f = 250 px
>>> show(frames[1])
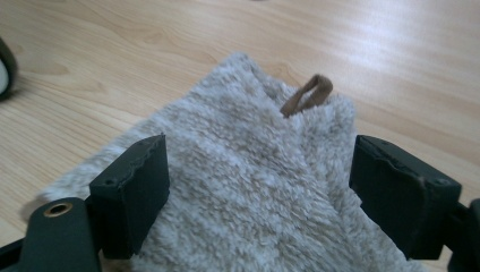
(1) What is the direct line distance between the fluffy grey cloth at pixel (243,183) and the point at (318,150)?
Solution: about 1.4 inches
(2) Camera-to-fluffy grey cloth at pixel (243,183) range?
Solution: about 4.0 inches
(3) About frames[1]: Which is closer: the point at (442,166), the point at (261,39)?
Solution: the point at (442,166)
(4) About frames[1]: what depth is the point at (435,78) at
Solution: about 6.8 inches
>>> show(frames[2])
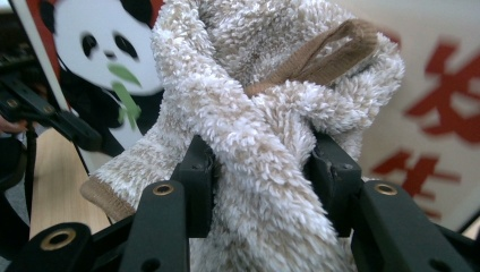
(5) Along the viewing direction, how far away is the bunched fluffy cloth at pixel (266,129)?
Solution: about 3.1 inches
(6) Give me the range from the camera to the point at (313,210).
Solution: about 2.6 inches
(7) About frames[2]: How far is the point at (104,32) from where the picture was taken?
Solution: about 6.0 inches
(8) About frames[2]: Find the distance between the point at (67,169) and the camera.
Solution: about 15.7 inches
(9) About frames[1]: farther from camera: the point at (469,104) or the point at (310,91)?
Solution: the point at (469,104)
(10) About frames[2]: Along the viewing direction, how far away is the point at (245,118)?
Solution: about 3.1 inches
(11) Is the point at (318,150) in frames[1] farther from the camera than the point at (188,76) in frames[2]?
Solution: yes
